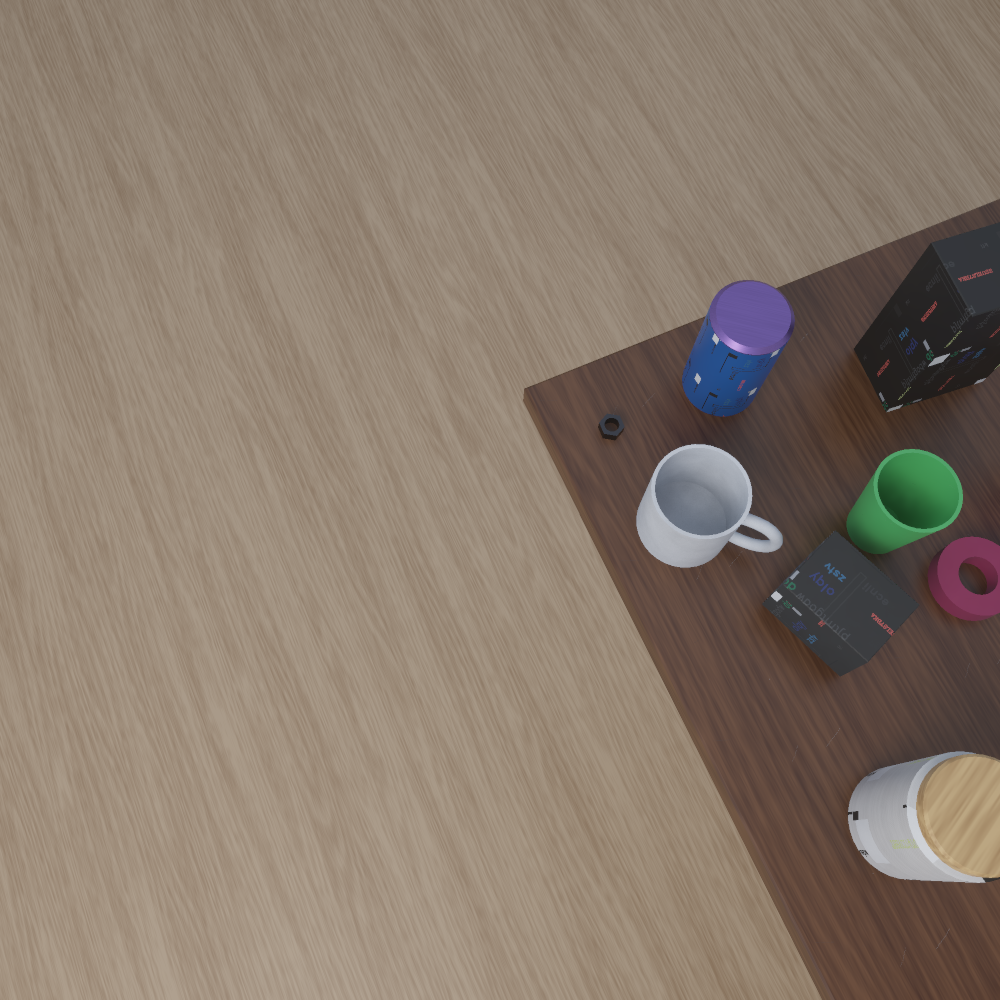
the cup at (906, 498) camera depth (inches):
33
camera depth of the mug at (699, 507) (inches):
33
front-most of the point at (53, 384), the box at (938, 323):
box at (938, 323)
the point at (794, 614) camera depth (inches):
31
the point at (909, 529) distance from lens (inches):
30
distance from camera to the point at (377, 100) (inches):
83
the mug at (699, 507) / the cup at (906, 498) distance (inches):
7
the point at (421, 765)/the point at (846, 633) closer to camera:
point at (846, 633)
